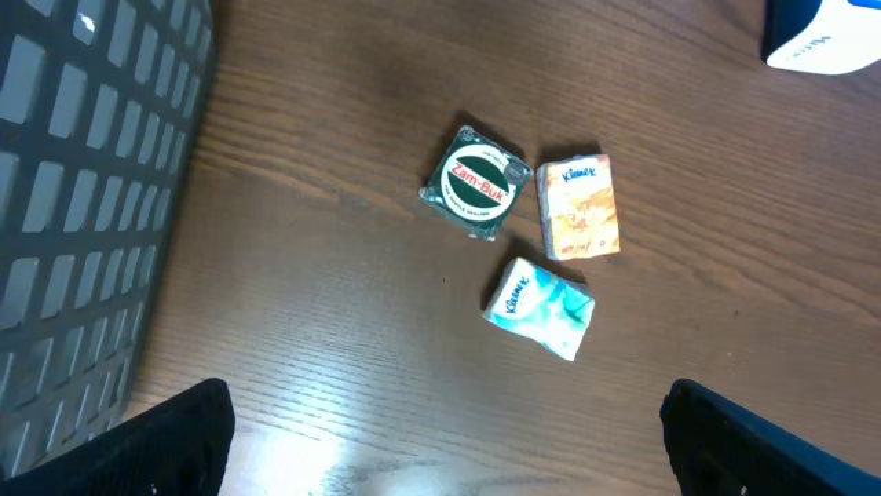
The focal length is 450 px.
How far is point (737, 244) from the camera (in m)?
0.38
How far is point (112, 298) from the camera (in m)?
0.23
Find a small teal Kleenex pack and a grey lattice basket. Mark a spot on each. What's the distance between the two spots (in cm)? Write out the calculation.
Small teal Kleenex pack: pixel (540, 307), depth ≈ 32.2 cm
Grey lattice basket: pixel (105, 59), depth ≈ 17.6 cm
Difference in the image plane ≈ 23.6 cm
Depth difference = 32.2 - 17.6 = 14.6 cm
Total distance = sqrt(difference in the image plane^2 + depth difference^2) = sqrt(23.6^2 + 14.6^2) = 27.8 cm
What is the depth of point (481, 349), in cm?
35.1
